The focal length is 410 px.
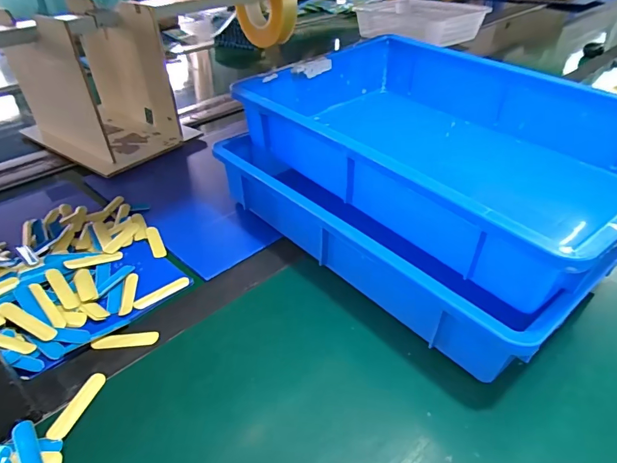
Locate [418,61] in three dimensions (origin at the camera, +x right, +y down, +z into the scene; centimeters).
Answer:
(15.9, -24.3, 62.7)

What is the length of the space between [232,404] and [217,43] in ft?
4.06

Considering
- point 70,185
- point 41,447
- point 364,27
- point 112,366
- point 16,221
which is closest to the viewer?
point 41,447

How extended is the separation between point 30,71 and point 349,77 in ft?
1.82

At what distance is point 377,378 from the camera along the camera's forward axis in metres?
0.36

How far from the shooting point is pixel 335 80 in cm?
62.2

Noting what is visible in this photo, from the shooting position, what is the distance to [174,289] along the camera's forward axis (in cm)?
43.4

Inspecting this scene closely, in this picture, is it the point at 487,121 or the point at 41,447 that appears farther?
the point at 487,121

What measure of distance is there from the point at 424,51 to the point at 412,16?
3.036 ft

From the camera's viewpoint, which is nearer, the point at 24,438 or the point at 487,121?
the point at 24,438

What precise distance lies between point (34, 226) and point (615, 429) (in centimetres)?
64.3

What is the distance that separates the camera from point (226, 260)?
0.48 m

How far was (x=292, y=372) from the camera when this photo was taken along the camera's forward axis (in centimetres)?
36.1

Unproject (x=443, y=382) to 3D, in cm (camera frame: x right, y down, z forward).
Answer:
(11.7, 13.3, 34.9)

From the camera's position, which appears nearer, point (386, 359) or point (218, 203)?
point (386, 359)

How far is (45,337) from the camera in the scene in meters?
0.37

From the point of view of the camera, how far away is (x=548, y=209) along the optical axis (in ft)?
1.80

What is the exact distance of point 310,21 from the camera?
63.48 inches

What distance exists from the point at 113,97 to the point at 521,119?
2.348ft

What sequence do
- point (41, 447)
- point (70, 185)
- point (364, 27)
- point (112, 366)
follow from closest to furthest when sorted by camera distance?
1. point (41, 447)
2. point (112, 366)
3. point (70, 185)
4. point (364, 27)

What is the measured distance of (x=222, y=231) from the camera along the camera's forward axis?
1.729 ft

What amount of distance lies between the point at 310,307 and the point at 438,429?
0.17m

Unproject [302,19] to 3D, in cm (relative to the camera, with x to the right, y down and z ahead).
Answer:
(-2.8, -79.4, 164.3)
